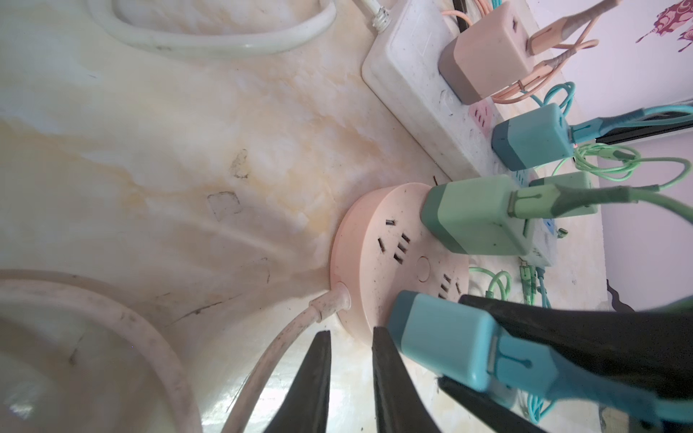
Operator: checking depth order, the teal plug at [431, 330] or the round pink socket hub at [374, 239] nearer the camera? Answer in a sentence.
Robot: The closer one is the teal plug.
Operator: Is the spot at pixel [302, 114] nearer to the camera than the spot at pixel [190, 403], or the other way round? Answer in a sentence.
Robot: I'd say the spot at pixel [190, 403].
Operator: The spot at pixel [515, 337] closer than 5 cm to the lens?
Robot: No.
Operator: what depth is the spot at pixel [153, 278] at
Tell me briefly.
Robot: Depth: 9.5 cm.
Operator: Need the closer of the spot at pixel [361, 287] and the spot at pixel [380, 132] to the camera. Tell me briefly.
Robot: Should be the spot at pixel [361, 287].
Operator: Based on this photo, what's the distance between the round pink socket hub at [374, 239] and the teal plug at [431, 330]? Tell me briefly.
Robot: About 4.7 cm apart.
